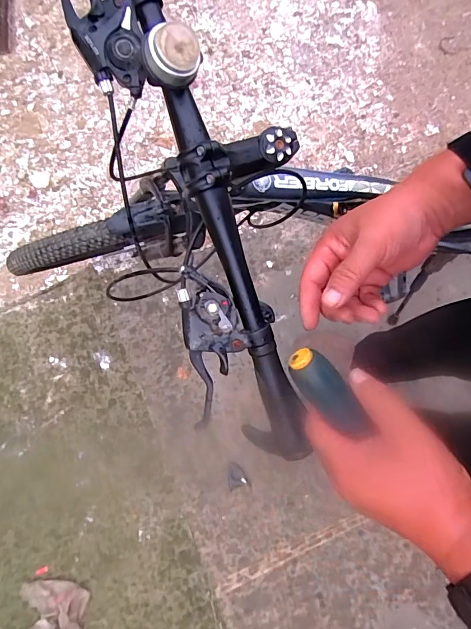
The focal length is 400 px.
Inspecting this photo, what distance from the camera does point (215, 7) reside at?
1.28m

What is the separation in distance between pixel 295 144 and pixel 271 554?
0.98 m

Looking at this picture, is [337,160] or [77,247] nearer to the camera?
[77,247]

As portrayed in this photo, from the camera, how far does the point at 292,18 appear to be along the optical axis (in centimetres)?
129.2

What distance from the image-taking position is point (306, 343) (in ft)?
3.67

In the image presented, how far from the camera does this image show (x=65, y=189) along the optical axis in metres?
1.16

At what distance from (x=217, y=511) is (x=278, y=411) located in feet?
2.50

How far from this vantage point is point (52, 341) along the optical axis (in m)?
1.06

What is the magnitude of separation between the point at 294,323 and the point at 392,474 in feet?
2.75

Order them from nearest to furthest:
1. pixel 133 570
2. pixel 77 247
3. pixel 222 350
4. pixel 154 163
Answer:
pixel 222 350
pixel 77 247
pixel 133 570
pixel 154 163

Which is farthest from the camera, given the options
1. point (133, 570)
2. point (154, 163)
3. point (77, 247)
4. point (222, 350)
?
point (154, 163)

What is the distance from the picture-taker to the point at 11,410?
40.28 inches

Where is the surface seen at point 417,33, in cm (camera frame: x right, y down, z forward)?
(60.2, -93.2, 130.1)

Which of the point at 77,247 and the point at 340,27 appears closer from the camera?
the point at 77,247

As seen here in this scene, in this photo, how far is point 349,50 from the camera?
128.8 centimetres

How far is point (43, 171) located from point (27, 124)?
17.7cm

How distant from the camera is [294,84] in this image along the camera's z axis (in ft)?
4.13

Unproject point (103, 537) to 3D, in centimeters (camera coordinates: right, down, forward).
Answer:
(-32.6, 54.2, 98.9)

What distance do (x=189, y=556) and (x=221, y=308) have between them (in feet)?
2.81

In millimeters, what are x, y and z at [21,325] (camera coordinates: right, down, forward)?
(-597, 29, 1072)

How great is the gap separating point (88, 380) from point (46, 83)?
0.97 metres

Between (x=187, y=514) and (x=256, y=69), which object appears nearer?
(x=187, y=514)

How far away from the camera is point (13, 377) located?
40.90 inches
